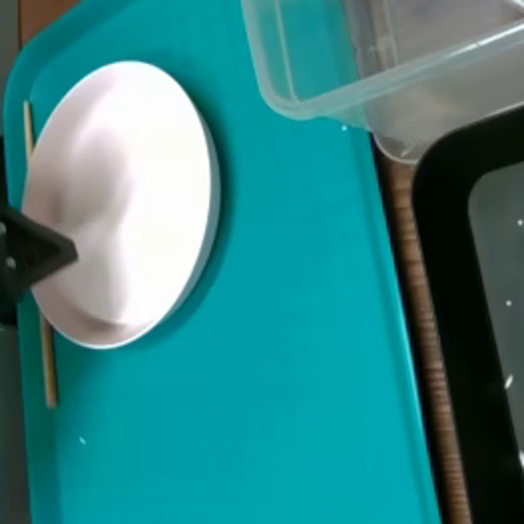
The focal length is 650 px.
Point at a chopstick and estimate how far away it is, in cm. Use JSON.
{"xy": [28, 130], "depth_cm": 50.7}
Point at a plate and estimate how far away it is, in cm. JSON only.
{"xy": [122, 170], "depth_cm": 43.6}
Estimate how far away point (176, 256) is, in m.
0.395
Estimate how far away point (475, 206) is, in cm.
29.5
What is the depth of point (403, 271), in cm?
31.4
